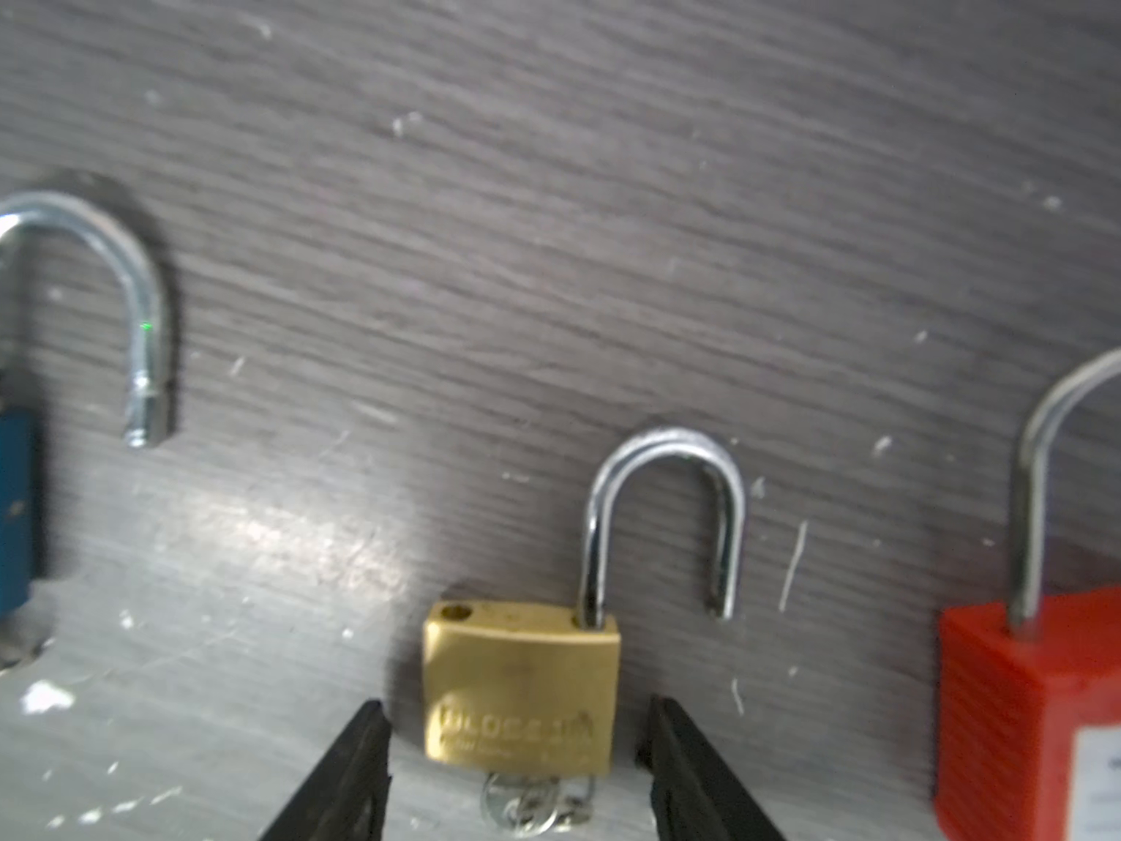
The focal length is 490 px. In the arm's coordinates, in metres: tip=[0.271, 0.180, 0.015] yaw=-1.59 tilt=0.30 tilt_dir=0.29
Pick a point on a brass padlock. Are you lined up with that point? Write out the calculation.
Brass padlock: pixel (524, 685)
Where the gripper would land: (515, 726)
Offset right in the picture ~ 0.002 m
Offset up in the picture ~ 0.012 m
Picture right, in the arm's axes = (cos(yaw), sin(yaw)) = (cos(-1.59), sin(-1.59)) = (-0.019, -1.000)
Picture up, in the arm's axes = (-sin(yaw), cos(yaw)) = (1.000, -0.019)
Move = offset right * picture right + offset up * picture up = 0.002 * (-0.019, -1.000) + 0.012 * (1.000, -0.019) = (0.012, -0.002) m
New position = tip + move = (0.271, 0.180) + (0.012, -0.002) = (0.283, 0.178) m
Distance to move = sqrt(0.012**2 + (-0.002)**2) = 0.012 m
Lined up (within 0.02 m)? 0.012 < 0.02, so yes
